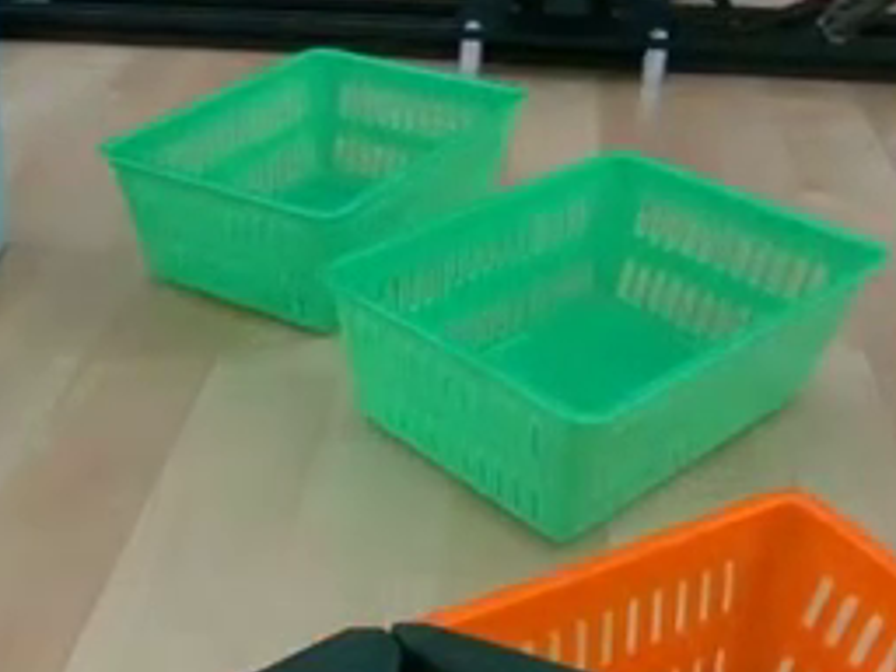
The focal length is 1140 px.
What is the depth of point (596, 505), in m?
0.357
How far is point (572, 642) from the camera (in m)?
0.268
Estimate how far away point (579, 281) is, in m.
0.463
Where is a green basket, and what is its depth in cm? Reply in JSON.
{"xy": [600, 320], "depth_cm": 46.1}
